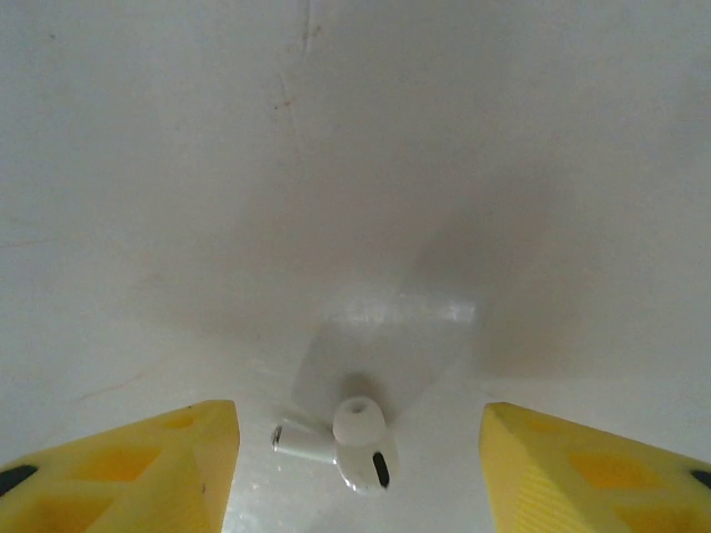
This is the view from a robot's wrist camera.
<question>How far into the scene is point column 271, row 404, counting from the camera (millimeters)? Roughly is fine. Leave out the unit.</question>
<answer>114</answer>
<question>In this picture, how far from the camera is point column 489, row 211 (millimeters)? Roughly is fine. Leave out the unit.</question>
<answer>82</answer>
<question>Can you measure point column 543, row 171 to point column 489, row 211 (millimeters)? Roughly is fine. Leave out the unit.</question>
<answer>12</answer>
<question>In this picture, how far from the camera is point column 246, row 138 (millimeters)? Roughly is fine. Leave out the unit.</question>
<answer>82</answer>
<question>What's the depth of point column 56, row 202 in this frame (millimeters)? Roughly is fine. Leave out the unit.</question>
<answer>94</answer>
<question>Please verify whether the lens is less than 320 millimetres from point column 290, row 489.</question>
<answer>yes</answer>
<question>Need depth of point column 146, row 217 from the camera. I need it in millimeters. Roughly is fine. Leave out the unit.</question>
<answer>93</answer>
